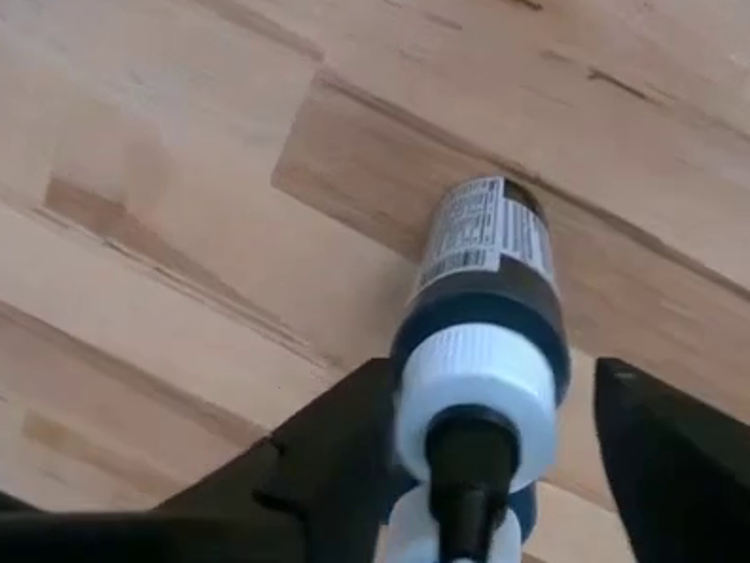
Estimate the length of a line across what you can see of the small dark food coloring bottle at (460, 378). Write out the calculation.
Real size: about 3.0 cm
Edges: (399, 381), (568, 374)
Apparent size = sqrt((568 - 399)^2 + (381 - 374)^2) = 169 px
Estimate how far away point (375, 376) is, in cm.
9.6
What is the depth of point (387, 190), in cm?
18.2
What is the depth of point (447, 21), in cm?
16.1
